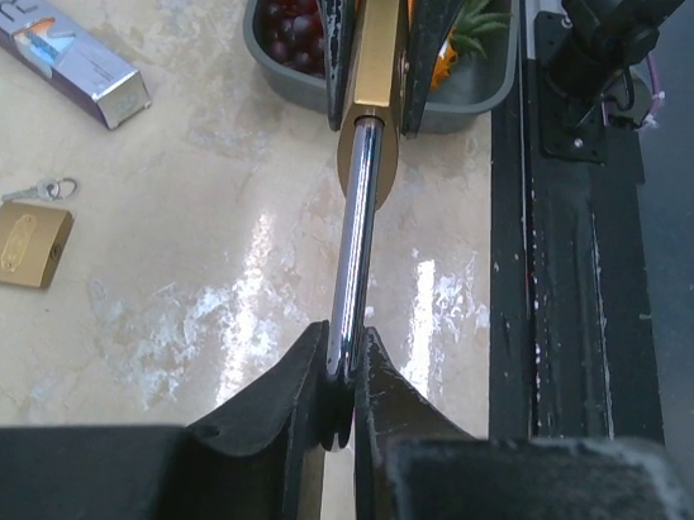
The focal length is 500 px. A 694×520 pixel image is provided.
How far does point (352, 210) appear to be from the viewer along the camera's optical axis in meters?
0.137

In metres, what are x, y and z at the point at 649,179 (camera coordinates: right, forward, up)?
(0.315, 0.496, 0.084)

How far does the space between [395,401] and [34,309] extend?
39.2 cm

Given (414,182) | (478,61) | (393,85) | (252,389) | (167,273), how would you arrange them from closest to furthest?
(252,389), (393,85), (167,273), (414,182), (478,61)

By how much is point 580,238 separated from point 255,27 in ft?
1.189

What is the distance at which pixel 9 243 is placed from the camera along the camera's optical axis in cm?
39.3

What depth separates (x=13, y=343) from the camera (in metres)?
0.382

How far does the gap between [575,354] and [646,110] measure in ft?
0.985

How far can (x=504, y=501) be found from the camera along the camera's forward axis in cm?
3.2

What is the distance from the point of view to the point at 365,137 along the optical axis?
0.139 m

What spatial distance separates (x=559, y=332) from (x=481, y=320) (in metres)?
0.070

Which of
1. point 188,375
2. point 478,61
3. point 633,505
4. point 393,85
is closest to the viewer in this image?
point 633,505

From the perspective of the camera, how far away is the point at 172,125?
1.524 ft

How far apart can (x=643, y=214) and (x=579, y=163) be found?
0.081 m

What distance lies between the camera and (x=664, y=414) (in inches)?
16.05

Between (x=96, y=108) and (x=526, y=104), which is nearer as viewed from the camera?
(x=96, y=108)

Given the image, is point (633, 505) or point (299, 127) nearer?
point (633, 505)

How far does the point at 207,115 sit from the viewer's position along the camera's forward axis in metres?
0.473

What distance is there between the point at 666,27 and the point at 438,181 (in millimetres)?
387

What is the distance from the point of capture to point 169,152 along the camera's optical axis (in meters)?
0.454

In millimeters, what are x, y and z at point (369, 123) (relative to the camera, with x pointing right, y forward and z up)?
(6, 138, 38)

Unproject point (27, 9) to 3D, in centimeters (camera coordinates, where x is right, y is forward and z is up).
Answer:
(-28.3, 44.3, 22.2)

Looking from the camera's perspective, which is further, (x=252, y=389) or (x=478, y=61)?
(x=478, y=61)
